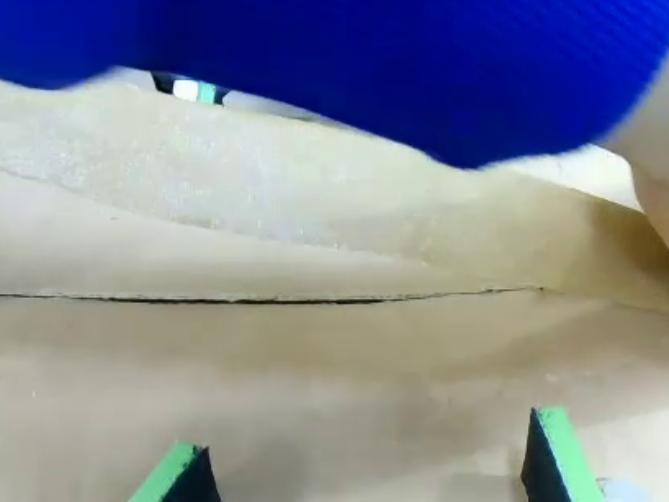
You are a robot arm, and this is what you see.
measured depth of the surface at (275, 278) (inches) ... 13
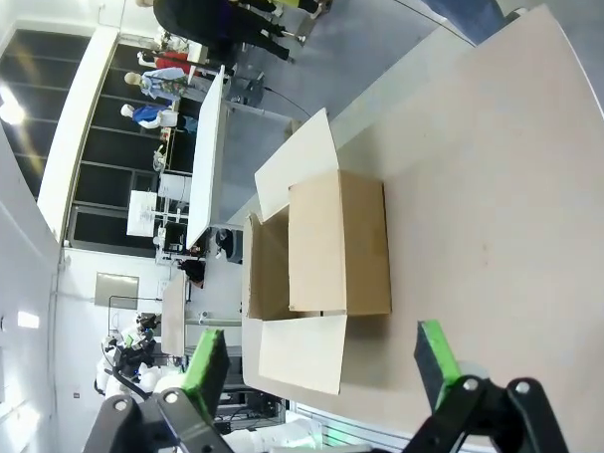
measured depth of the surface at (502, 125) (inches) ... 18
